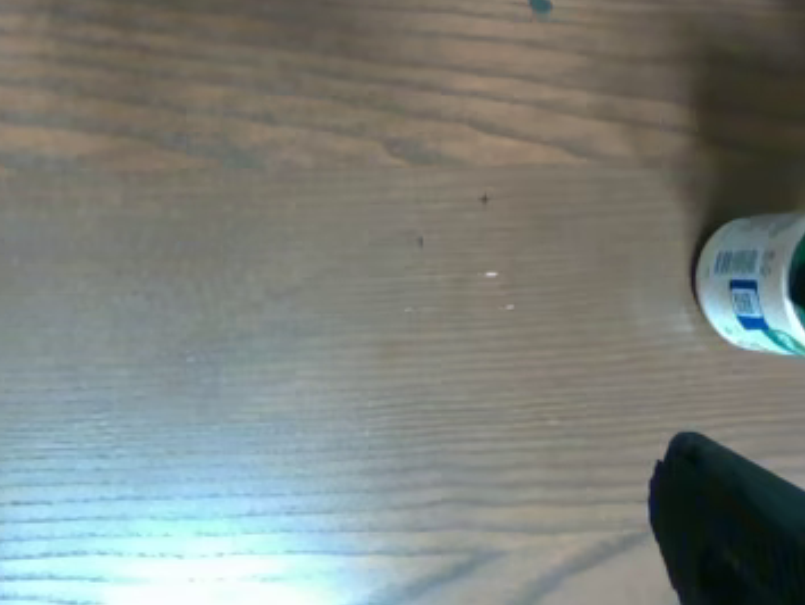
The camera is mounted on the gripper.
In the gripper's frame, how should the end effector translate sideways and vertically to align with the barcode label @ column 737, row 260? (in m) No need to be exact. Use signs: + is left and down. -0.20, 0.10
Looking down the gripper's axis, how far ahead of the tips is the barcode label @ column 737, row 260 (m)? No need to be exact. 0.23
